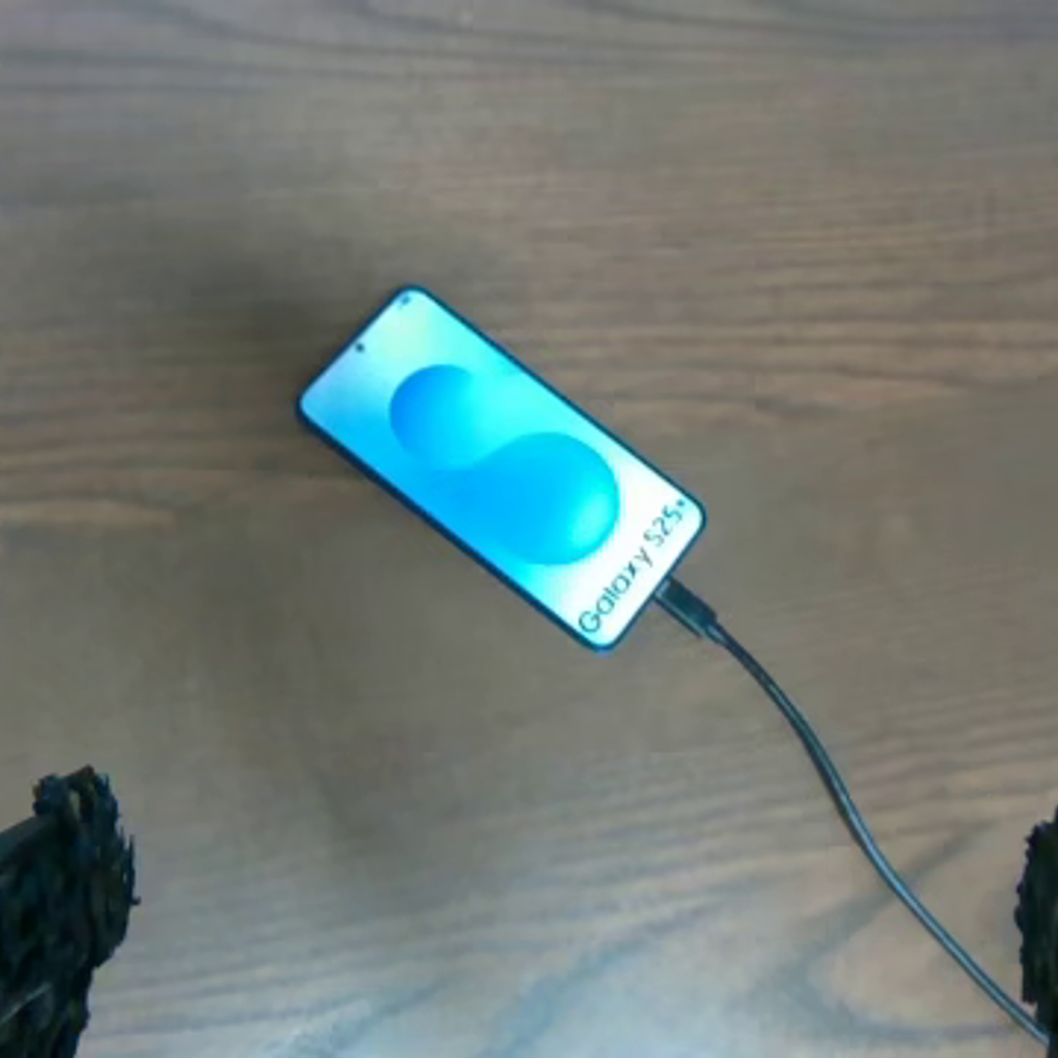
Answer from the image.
The estimate for the length of the phone at <433, 409> is 15.5 cm.
From the viewpoint of this photo, the phone at <433, 409> is 37.7 cm away.
Measured across, the phone at <433, 409> comes to 7.3 cm.
